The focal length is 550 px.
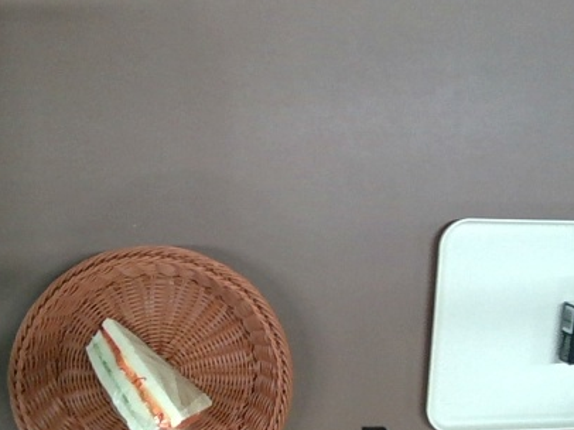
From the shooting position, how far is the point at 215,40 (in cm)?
59.0

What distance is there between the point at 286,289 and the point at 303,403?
0.142 metres

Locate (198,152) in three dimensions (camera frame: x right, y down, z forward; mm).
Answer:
(-96, -67, 597)

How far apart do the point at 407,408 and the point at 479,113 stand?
357 millimetres

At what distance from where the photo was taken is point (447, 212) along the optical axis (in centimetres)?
64.0

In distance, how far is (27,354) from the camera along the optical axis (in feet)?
1.786

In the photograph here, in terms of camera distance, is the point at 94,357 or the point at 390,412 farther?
the point at 390,412

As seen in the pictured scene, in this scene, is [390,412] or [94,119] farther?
[390,412]

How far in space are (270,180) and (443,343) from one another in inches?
11.16

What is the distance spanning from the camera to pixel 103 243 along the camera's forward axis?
0.592 meters

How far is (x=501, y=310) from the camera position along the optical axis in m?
0.659

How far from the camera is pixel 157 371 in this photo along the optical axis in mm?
537

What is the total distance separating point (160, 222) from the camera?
23.54 inches

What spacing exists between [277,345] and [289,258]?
0.336 ft

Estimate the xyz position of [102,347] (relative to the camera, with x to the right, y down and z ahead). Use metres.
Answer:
(-0.192, 0.138, 0.556)

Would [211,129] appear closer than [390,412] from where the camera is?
Yes

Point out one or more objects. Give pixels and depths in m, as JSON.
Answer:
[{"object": "basket", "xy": [242, 333], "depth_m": 0.605}, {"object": "sandwich", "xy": [144, 388], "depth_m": 0.515}]

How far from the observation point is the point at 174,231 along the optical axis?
0.601m
